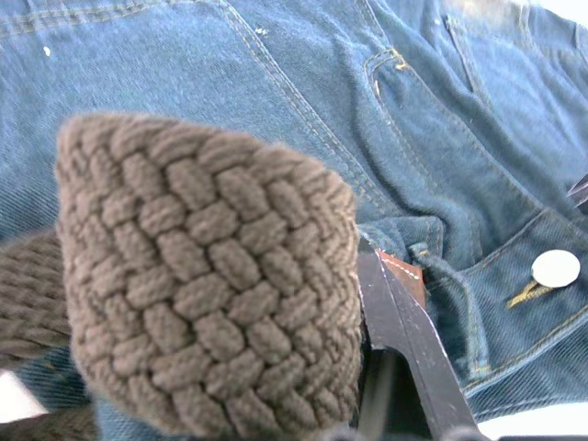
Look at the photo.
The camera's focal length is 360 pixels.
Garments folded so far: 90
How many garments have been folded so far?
90 garments
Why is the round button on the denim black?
It isn't black; it's white.
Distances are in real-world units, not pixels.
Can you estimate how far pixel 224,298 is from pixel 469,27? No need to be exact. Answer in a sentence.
The distance separating pixel 469,27 and pixel 224,298 is roughly 0.32 meters.
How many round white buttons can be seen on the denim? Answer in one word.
One
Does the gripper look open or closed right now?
It's hard to tell from this view.
